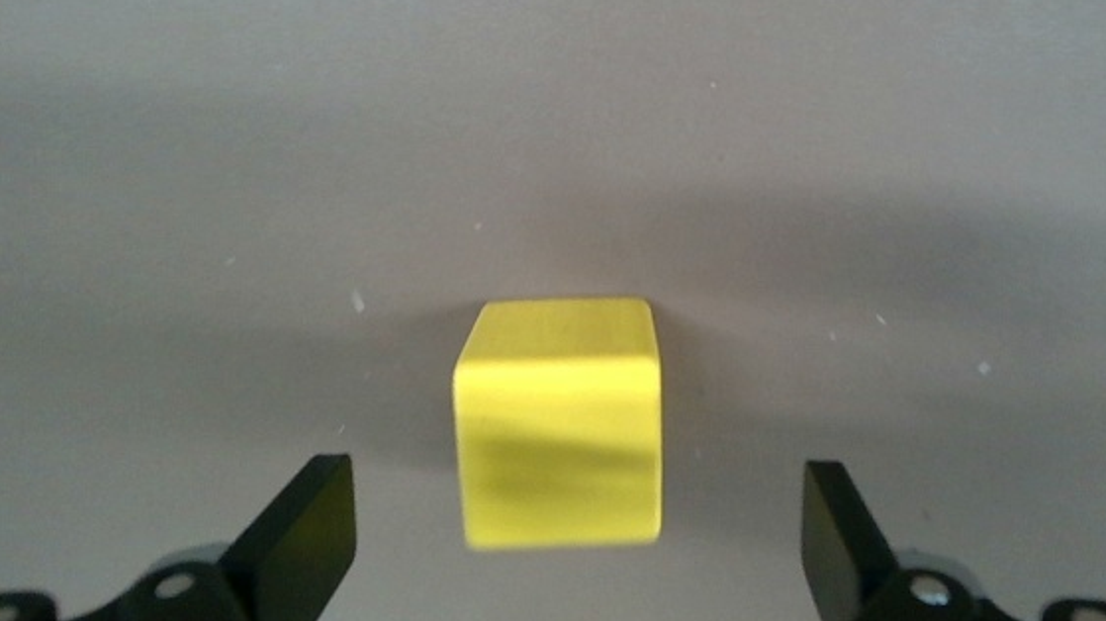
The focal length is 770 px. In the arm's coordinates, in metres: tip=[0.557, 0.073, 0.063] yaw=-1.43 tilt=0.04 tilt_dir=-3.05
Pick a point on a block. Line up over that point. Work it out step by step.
Block: pixel (556, 420)
Where the gripper would land: (590, 438)
Gap right in the picture ~ -0.008 m
Gap up in the picture ~ 0.004 m
Picture right, in the arm's axes = (cos(yaw), sin(yaw)) = (cos(-1.43), sin(-1.43)) = (0.140, -0.990)
Picture up, in the arm's axes = (-sin(yaw), cos(yaw)) = (0.990, 0.140)
Move = gap right * picture right + gap up * picture up = -0.008 * (0.140, -0.990) + 0.004 * (0.990, 0.140) = (0.003, 0.008) m
Goal = tip + move = (0.557, 0.073) + (0.003, 0.008) = (0.560, 0.081) m
Length of the move = sqrt(0.003**2 + 0.008**2) = 0.009 m
Lined up before moving (within 0.02 m)? 0.009 < 0.02, so yes
